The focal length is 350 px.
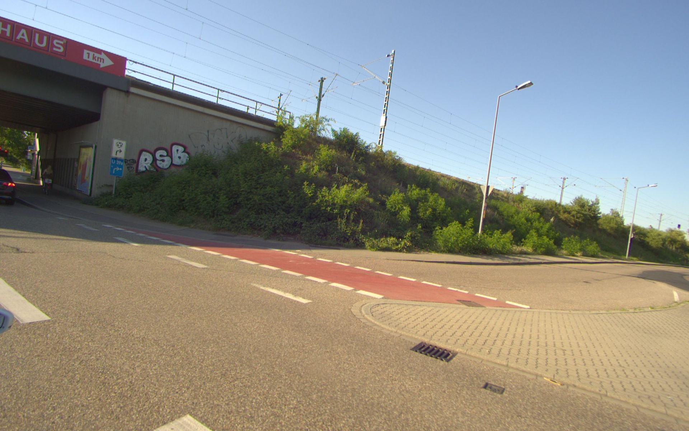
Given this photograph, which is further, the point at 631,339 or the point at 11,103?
the point at 11,103

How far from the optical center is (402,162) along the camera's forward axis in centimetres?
2816

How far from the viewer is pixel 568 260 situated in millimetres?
23599

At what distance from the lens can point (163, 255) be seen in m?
8.36

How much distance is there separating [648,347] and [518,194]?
138ft

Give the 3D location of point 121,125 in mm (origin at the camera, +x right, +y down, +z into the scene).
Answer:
(-12278, -5269, 19393)

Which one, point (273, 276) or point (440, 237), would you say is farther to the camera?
point (440, 237)

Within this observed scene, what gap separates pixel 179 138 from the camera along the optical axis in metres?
21.2

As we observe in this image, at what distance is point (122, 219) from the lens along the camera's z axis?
48.2 ft

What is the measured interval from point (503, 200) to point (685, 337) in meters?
35.1

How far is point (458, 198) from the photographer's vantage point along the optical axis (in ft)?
92.4

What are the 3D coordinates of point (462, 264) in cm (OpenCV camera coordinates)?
(480, 158, 1457)

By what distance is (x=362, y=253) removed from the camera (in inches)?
557

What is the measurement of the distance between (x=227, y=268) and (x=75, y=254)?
9.81 ft

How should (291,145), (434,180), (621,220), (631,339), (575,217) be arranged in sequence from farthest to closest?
1. (621,220)
2. (575,217)
3. (434,180)
4. (291,145)
5. (631,339)

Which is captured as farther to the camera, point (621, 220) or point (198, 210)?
point (621, 220)

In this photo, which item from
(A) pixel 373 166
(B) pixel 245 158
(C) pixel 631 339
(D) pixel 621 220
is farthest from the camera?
(D) pixel 621 220

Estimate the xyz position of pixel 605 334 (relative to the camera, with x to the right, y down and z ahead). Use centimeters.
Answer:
(480, 194, 655)

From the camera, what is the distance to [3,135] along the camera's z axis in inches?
2966

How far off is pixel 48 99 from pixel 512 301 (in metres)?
23.9

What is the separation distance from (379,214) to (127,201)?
12446 mm

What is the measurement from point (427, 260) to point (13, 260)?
1206cm

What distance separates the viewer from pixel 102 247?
27.8ft
